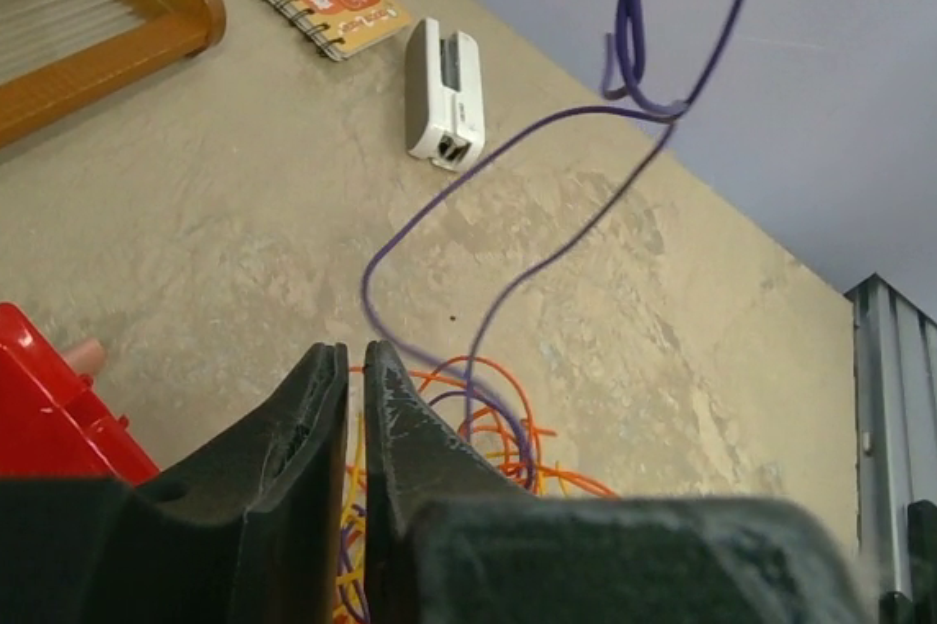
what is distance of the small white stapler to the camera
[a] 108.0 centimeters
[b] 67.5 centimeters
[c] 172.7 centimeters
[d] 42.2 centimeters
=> [d]
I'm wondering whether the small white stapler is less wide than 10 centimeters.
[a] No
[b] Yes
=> [b]
